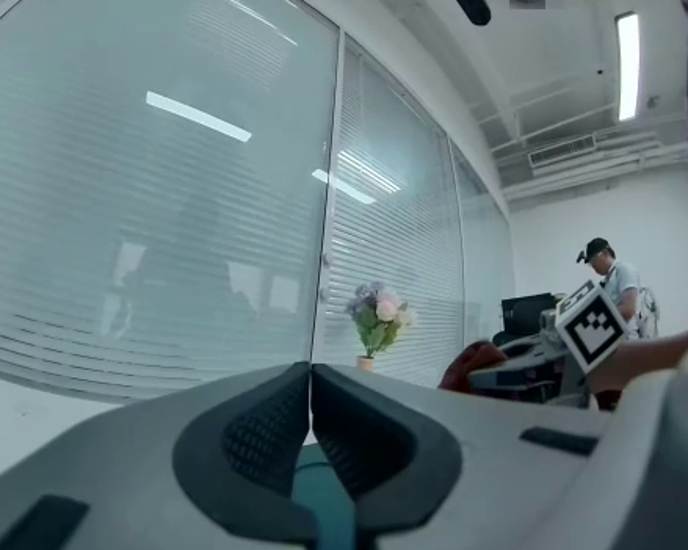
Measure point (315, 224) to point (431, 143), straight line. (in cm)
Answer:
109.8 cm.
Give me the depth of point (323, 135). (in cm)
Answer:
66.5 cm.
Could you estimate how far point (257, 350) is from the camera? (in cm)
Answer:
50.4 cm.
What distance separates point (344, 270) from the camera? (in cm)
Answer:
68.9 cm.
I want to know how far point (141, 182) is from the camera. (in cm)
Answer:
33.6 cm.
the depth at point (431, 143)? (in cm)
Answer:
126.9 cm.
